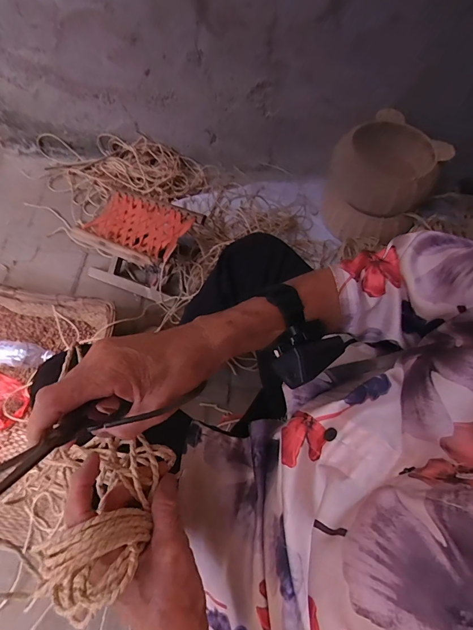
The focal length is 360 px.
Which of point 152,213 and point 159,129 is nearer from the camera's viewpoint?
point 152,213

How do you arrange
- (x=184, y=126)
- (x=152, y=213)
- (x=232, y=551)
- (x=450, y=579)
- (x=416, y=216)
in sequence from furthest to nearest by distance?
(x=184, y=126) → (x=416, y=216) → (x=152, y=213) → (x=232, y=551) → (x=450, y=579)

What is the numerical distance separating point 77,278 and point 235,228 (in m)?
0.555

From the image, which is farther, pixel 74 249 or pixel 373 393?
pixel 74 249

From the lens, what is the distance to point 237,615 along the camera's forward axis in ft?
1.034

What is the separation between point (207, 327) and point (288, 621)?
9.08 inches

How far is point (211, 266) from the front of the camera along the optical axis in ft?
3.448

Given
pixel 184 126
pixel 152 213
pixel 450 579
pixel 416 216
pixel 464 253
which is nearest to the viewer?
pixel 450 579

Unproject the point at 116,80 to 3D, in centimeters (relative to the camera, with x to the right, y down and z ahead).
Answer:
(-39.3, -76.6, 116.1)

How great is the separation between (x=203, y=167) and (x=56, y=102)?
0.542m

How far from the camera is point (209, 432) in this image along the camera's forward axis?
16.46 inches

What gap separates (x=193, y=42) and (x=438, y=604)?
1330mm

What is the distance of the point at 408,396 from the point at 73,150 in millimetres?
1533

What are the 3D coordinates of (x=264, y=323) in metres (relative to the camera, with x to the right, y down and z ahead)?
(0.024, 0.007, 0.298)

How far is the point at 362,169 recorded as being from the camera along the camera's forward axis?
1176 mm

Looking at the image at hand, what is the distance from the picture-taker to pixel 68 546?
0.237 metres

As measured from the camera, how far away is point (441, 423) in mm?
246

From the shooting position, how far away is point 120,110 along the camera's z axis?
1.249 m

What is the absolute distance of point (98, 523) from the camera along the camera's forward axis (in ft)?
0.804

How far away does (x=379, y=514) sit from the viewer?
0.224 meters

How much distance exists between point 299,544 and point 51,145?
1.572 m

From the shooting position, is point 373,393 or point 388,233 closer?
point 373,393

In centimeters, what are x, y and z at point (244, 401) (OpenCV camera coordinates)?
(2.0, 22.0, 90.8)
